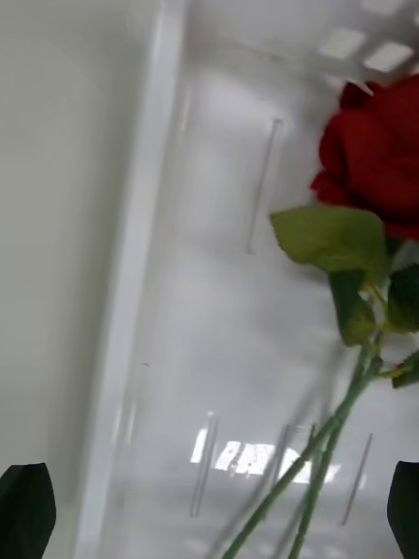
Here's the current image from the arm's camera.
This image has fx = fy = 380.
Estimate the camera's range to pixel (x=223, y=504). (in metres)
Answer: 0.245 m.
From the camera, how far is pixel (x=346, y=325), in metres?
Answer: 0.185 m.
What's the range from the camera to pixel (x=144, y=59), in metres?
Answer: 0.200 m.
Distance of pixel (x=351, y=433) from the lens, in metres?
Answer: 0.249 m.
Estimate the distance from the camera to pixel (x=192, y=396). (in metres)
Answer: 0.229 m.
Distance from camera to pixel (x=186, y=515): does it exceed 0.37 m? True or false?
Answer: False.
I want to know how far pixel (x=168, y=376) is from the camera. (in metres)
Answer: 0.225 m.
